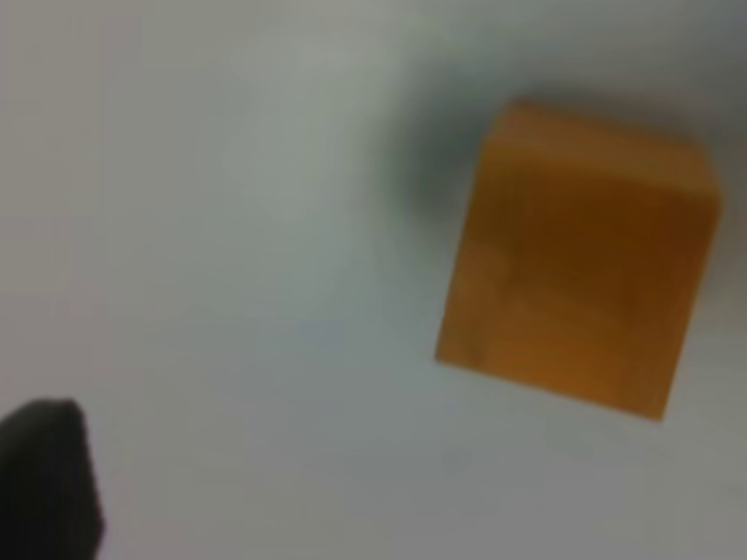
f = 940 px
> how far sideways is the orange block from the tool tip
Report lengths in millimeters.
right 20 millimetres
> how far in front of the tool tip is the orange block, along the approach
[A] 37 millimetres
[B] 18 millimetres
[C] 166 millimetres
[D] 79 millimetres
[A] 37 millimetres
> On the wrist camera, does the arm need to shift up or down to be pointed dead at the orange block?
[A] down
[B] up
[B] up
